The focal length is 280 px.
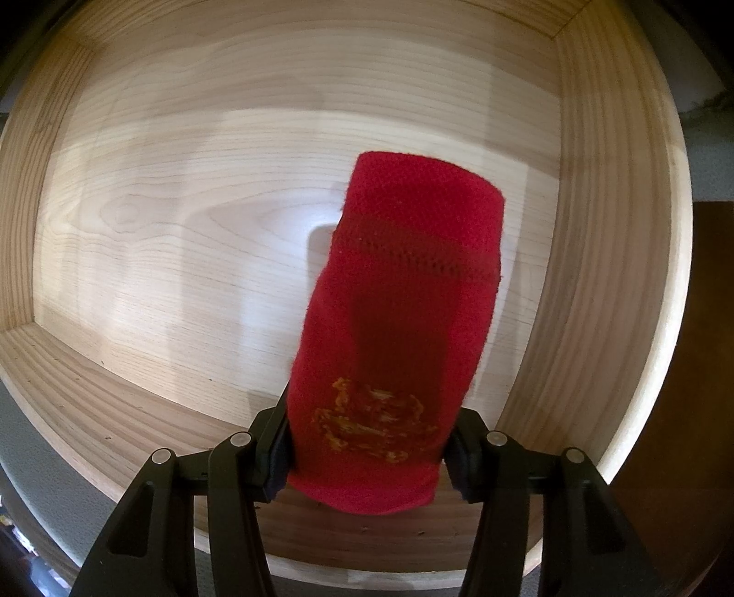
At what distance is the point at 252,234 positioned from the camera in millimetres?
119

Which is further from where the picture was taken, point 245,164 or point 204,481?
point 245,164

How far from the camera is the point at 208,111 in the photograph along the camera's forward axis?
10.3cm

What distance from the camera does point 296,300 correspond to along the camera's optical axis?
129mm

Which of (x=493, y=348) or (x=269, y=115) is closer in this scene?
(x=269, y=115)

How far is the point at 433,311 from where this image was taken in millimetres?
69

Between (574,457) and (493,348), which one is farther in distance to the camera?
(493,348)

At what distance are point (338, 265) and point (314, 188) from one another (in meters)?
0.07

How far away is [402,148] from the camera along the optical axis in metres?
0.11

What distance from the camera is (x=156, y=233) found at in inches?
4.58

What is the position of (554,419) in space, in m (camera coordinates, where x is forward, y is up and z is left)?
(0.108, -0.053, -0.091)

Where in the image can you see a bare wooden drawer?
(183, 229)

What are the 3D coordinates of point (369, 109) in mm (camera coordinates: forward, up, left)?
(109, 94, -1)

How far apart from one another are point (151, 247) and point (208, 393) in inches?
3.50

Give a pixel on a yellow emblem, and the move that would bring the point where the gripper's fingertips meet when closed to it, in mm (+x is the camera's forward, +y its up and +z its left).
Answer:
(378, 425), offset (-54, 4, -2)

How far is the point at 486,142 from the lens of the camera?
0.373ft

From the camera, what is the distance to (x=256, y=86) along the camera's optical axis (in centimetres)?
10.1

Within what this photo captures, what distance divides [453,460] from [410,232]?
73mm

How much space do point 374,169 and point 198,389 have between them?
148 mm
